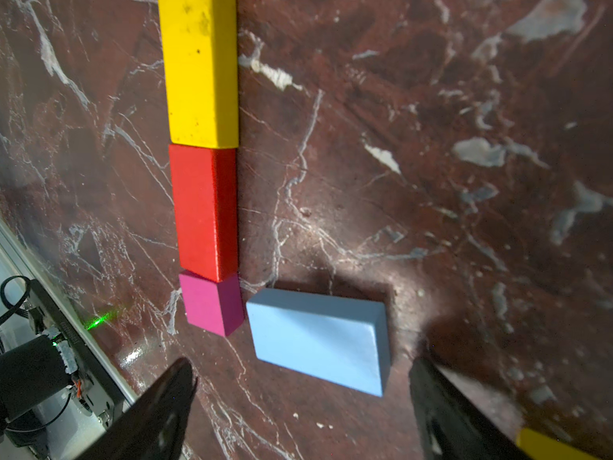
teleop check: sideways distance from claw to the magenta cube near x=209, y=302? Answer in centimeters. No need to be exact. left 5cm
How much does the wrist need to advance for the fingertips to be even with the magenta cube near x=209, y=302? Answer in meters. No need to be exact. 0.04m
